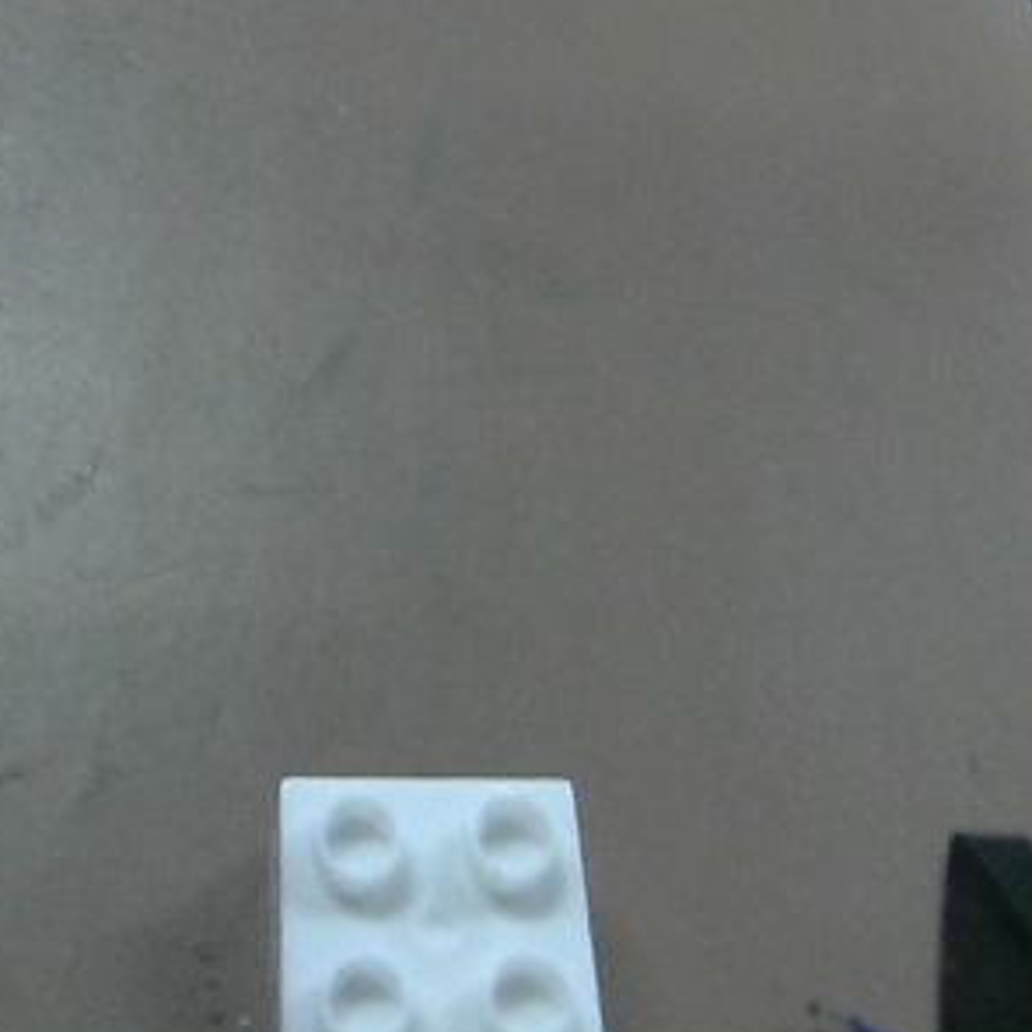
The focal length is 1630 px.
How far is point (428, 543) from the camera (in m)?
0.21
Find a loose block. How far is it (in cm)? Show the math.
Location: (446, 935)
Edges: (278, 956), (592, 956)
Span in pixels = 592 - 278 = 314 px
Physical span: about 3.2 cm
Distance = focal length * physical span / span in pixels = 1630 * 3.2 / 314 = 16.6 cm
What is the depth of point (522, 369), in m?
0.23
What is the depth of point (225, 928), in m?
0.18
